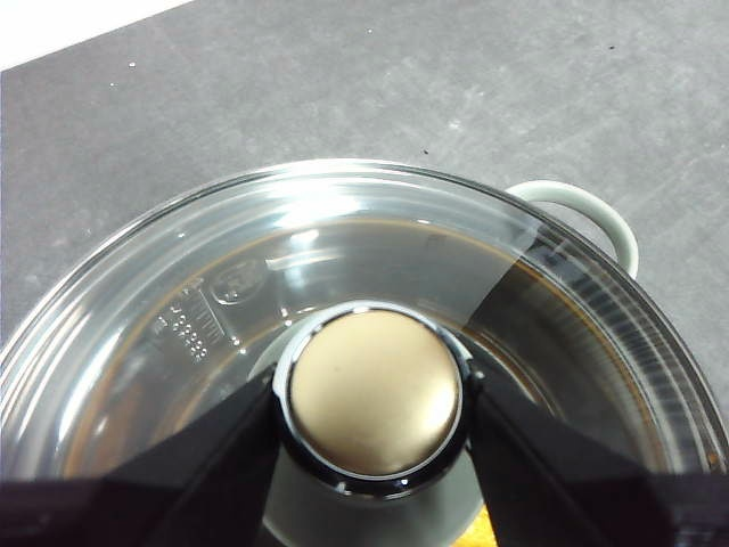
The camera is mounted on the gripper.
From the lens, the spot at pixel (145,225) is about 207 millimetres away.
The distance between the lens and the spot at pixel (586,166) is 409 millimetres.
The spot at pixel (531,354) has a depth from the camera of 228 millimetres.
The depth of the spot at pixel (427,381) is 110 millimetres.
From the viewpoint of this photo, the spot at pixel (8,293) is 347 millimetres away.
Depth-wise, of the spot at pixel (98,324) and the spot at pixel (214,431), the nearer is the spot at pixel (214,431).
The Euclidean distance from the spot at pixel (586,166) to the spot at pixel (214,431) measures 389 millimetres.
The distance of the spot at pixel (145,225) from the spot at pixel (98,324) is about 43 millimetres.
